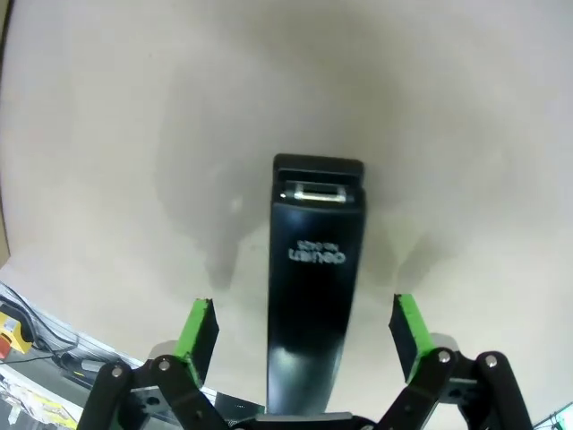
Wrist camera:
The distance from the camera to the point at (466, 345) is 6.8 inches.
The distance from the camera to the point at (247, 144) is 4.4 inches.
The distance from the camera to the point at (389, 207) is 4.8 inches.
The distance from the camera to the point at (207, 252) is 5.6 inches.
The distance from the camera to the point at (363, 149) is 4.3 inches.
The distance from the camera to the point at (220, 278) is 5.9 inches.
